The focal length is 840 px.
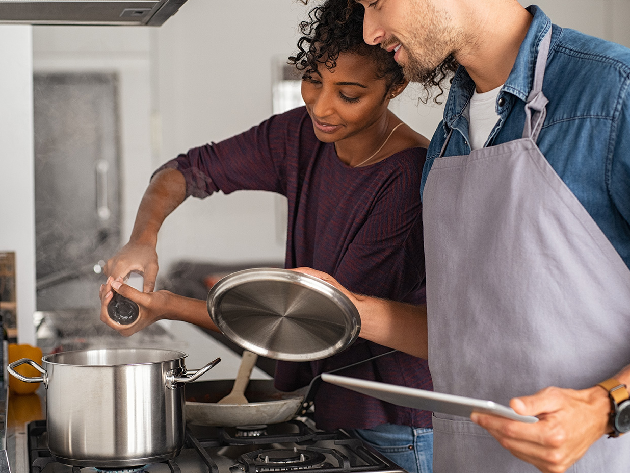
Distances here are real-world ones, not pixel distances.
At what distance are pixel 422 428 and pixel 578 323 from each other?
21.1 inches

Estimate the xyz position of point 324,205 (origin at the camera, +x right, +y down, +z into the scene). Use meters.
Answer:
(0.02, -0.06, 1.65)

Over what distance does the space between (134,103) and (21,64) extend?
218 cm

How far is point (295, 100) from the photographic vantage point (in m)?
4.72

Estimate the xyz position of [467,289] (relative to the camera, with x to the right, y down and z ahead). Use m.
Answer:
(0.21, 0.07, 1.18)

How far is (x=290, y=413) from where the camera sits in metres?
1.44

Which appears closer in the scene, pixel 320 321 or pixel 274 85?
pixel 320 321

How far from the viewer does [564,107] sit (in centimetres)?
107

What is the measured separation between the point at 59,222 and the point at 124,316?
2911 mm

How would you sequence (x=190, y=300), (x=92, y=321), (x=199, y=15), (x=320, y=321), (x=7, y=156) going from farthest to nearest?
(x=199, y=15)
(x=92, y=321)
(x=7, y=156)
(x=190, y=300)
(x=320, y=321)

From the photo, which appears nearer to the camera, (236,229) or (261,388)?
(261,388)

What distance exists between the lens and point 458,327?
1.20 metres

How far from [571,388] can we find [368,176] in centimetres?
61

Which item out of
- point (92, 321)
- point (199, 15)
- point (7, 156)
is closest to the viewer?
point (7, 156)

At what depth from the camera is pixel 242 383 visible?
1.61m

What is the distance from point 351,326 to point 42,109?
3124 mm

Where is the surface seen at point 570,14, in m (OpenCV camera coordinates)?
(1.49, -1.30, 4.89)

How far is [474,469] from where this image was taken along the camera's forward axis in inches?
47.1

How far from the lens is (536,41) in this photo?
1134mm

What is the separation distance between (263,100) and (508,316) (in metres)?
3.72

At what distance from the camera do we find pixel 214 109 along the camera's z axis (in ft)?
15.2

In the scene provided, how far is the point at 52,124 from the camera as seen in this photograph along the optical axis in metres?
3.94
